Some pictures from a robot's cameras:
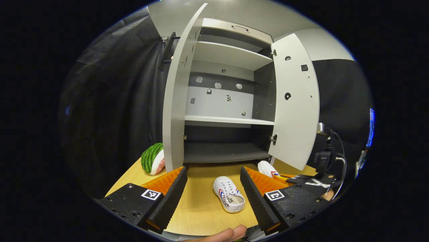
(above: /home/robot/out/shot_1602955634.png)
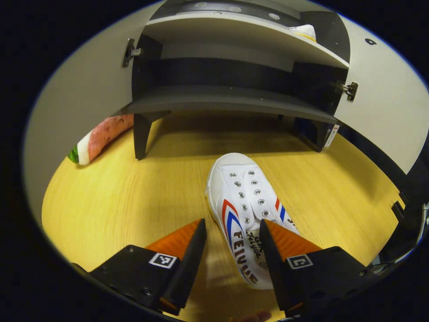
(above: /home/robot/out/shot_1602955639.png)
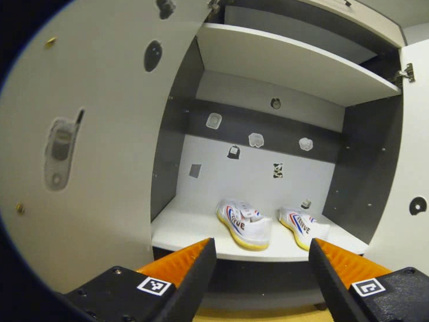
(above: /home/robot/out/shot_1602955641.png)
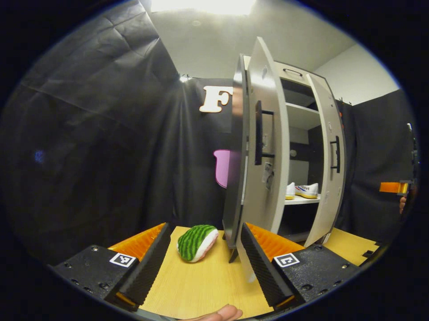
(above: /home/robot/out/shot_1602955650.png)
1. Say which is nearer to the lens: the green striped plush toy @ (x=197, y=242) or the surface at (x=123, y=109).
Measured from the camera, the closer of the green striped plush toy @ (x=197, y=242) and the surface at (x=123, y=109) is the surface at (x=123, y=109).
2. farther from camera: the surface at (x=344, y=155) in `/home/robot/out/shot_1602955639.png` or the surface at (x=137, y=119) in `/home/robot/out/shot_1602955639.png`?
Seen from the camera, of the surface at (x=344, y=155) in `/home/robot/out/shot_1602955639.png` and the surface at (x=137, y=119) in `/home/robot/out/shot_1602955639.png` the further one is the surface at (x=344, y=155) in `/home/robot/out/shot_1602955639.png`.
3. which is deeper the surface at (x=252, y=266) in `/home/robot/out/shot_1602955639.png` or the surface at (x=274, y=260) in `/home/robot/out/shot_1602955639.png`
Checking the surface at (x=252, y=266) in `/home/robot/out/shot_1602955639.png` against the surface at (x=274, y=260) in `/home/robot/out/shot_1602955639.png`, the farther from the camera turns out to be the surface at (x=252, y=266) in `/home/robot/out/shot_1602955639.png`.
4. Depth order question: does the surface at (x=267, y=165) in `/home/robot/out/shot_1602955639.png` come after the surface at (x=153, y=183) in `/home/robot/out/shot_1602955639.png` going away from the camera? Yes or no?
yes
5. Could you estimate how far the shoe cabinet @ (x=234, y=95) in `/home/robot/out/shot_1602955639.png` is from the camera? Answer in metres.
Looking through the camera, the shoe cabinet @ (x=234, y=95) in `/home/robot/out/shot_1602955639.png` is about 0.246m away.
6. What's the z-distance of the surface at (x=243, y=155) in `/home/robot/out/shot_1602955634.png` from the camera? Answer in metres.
The photo places the surface at (x=243, y=155) in `/home/robot/out/shot_1602955634.png` at a depth of 0.484m.
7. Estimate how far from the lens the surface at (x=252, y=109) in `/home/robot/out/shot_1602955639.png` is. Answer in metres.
The surface at (x=252, y=109) in `/home/robot/out/shot_1602955639.png` lies at roughly 0.213m from the camera.
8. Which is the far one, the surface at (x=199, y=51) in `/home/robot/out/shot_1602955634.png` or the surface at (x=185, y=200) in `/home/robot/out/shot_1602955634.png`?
Looking at the surface at (x=199, y=51) in `/home/robot/out/shot_1602955634.png` and the surface at (x=185, y=200) in `/home/robot/out/shot_1602955634.png`, the one further back is the surface at (x=199, y=51) in `/home/robot/out/shot_1602955634.png`.
